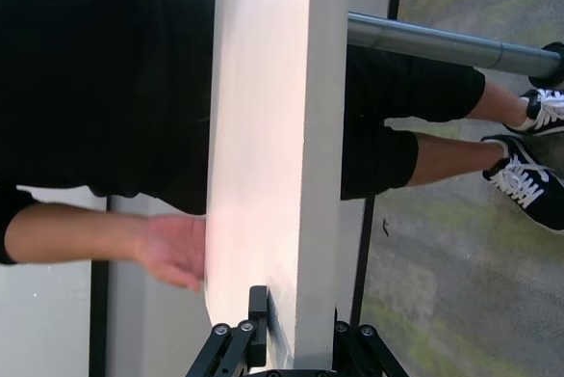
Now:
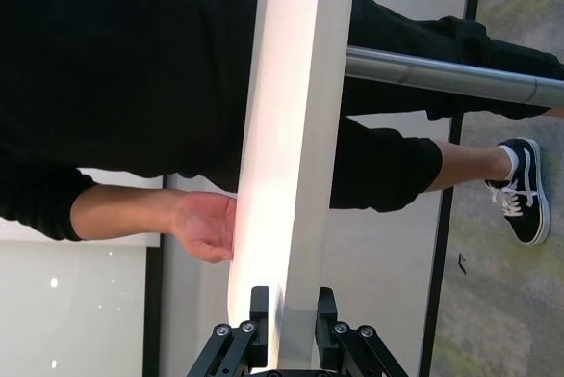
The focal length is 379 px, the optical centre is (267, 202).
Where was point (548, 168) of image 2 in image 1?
hidden
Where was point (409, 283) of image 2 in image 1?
[341, 248]
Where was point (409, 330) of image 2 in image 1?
[341, 290]
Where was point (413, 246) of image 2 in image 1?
[344, 214]
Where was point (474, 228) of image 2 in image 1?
[395, 196]
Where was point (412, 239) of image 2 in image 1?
[343, 207]
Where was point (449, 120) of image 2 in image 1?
hidden
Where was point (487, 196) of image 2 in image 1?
hidden
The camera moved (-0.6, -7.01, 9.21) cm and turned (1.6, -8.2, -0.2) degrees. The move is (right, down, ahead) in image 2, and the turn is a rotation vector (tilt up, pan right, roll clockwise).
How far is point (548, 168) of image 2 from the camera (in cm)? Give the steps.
Match in image 1: hidden, so can't triangulate
Depth by eye ~ 95.8 cm
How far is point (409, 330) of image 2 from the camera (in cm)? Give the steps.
Match in image 1: (341, 290)
Lens distortion: small
Corrected for the turn = (341, 290) rotated by (-1.6, 8.2, 0.2) degrees = (400, 305)
Parallax in y = 305 - 330 = -25 px
Pixels from centre = 305 - 202 = 103 px
Depth = (focal length * move down - pixels from centre * move ahead) / parallax = (379 * (-7.01) - 103 * 9.21) / (-25) = (-2656.79 - 948.63) / (-25) = -3605.42 / (-25) = 144.2 cm
